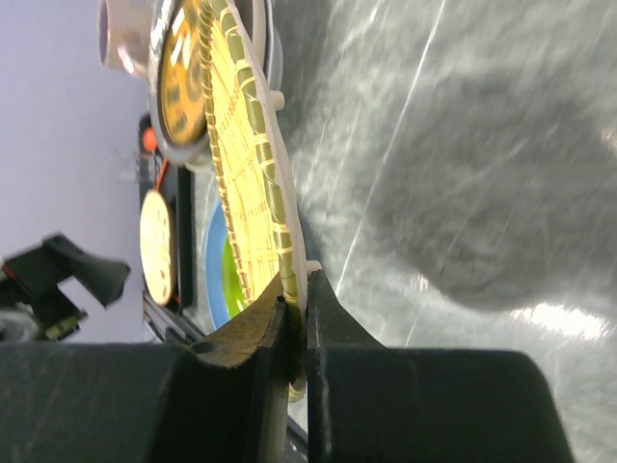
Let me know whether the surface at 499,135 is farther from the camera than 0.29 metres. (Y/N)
N
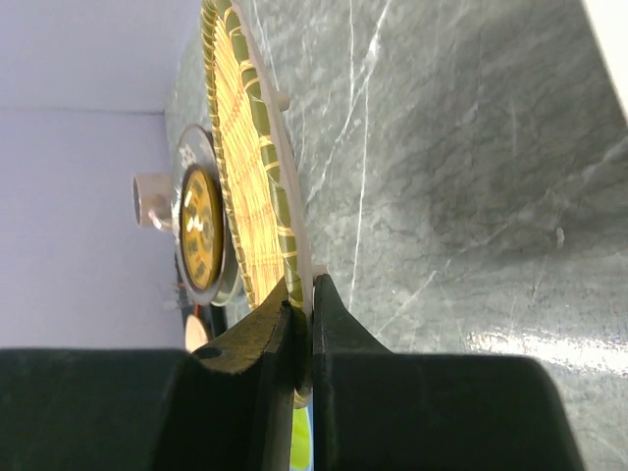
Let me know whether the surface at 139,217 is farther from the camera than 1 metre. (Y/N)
N
